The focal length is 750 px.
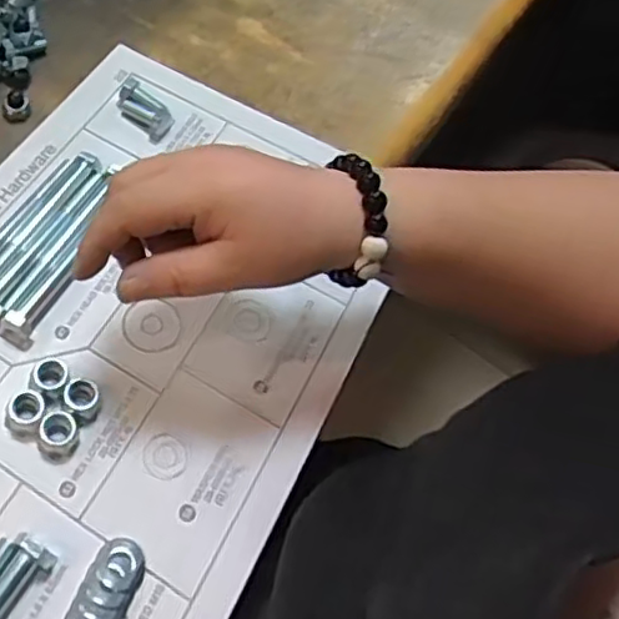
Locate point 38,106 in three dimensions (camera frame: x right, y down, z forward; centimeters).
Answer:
(-17.7, -13.2, 45.9)

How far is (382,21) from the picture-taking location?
56.8 centimetres

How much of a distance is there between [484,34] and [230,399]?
0.358 m

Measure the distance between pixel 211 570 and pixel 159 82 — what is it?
0.942 feet

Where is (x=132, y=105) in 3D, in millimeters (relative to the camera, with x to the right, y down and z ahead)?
(-109, -127, 448)

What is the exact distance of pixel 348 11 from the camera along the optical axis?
0.569m

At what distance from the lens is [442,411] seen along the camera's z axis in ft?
3.771

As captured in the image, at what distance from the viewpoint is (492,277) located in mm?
346

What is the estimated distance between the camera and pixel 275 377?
395mm

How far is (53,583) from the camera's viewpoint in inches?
12.65

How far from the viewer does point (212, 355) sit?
39.1 centimetres

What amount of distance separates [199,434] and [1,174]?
0.619 feet

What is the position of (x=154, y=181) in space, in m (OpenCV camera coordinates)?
(-0.063, -0.052, 0.299)

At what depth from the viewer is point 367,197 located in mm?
320

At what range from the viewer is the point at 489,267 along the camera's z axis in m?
0.344

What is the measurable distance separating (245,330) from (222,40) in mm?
239
